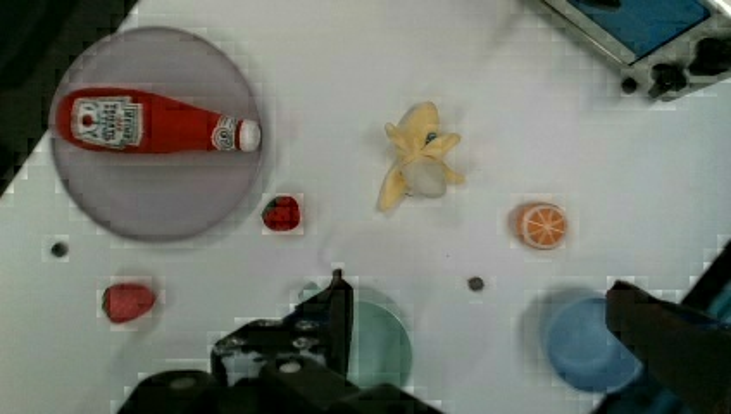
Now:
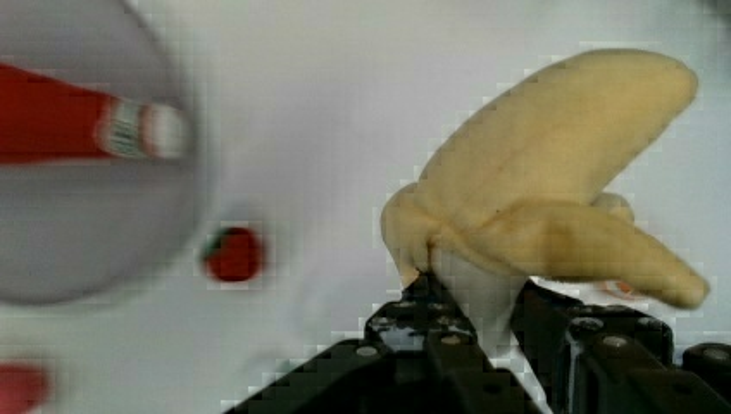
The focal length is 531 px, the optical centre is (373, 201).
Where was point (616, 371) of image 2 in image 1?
on the gripper
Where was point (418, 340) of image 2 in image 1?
on the gripper
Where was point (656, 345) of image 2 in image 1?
on the gripper
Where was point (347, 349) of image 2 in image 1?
on the gripper
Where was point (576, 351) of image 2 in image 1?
on the gripper
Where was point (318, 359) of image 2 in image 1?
on the gripper
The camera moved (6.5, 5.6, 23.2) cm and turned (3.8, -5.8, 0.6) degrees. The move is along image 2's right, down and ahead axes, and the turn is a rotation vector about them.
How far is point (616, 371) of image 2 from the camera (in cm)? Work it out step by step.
Match in image 1: it moves with the camera, so can't triangulate
Estimated depth ≈ 10.7 cm
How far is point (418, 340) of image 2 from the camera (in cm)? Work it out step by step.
Match in image 1: it moves with the camera, so can't triangulate
Estimated depth ≈ 11.6 cm
